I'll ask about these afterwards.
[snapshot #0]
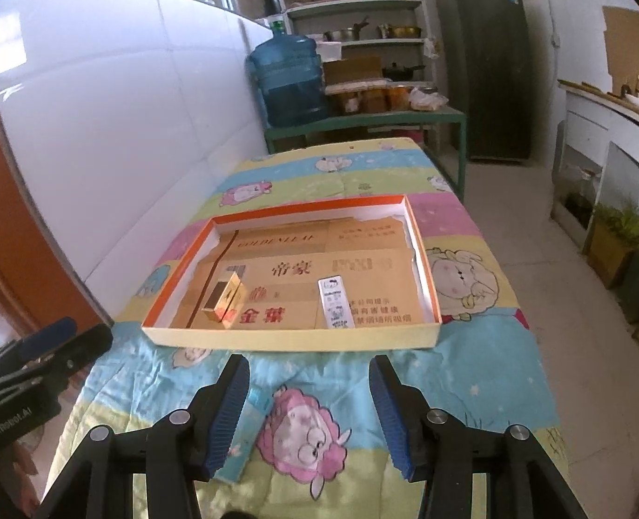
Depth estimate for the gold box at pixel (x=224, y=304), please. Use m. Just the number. 0.302
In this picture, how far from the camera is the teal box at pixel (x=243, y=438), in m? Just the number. 0.181
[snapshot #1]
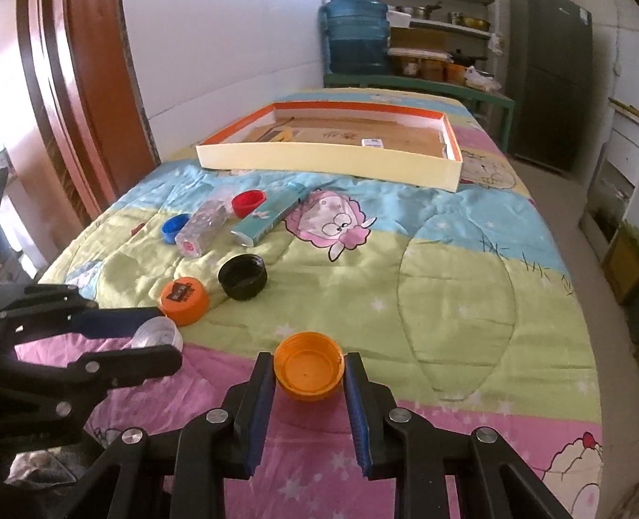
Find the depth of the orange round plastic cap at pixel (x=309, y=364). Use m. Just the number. 0.117
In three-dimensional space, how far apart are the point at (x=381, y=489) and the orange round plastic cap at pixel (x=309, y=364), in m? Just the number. 0.065
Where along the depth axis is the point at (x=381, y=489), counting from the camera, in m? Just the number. 0.088
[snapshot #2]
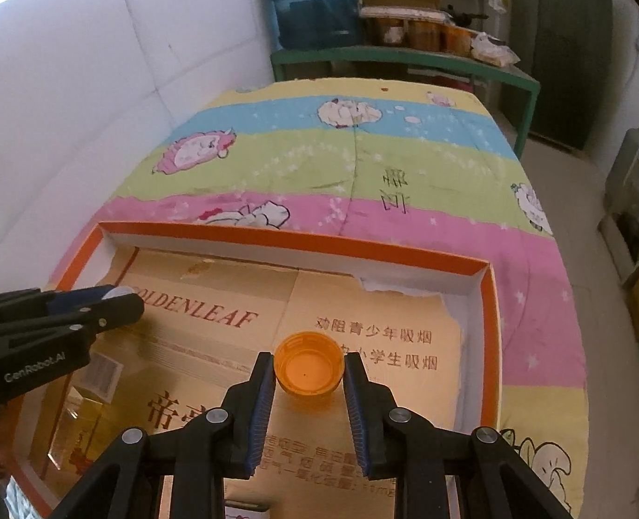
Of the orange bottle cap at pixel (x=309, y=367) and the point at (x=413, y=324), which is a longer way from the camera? point at (x=413, y=324)
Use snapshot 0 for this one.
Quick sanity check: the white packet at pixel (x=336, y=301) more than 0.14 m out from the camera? yes
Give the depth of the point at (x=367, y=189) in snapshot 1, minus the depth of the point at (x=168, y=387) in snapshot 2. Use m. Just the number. 0.123
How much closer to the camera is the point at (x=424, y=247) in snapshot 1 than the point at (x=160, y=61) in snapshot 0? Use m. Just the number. 0.234
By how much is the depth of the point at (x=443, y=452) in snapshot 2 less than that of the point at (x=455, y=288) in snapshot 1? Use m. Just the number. 0.107
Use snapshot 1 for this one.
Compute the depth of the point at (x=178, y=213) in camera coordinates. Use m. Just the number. 0.258
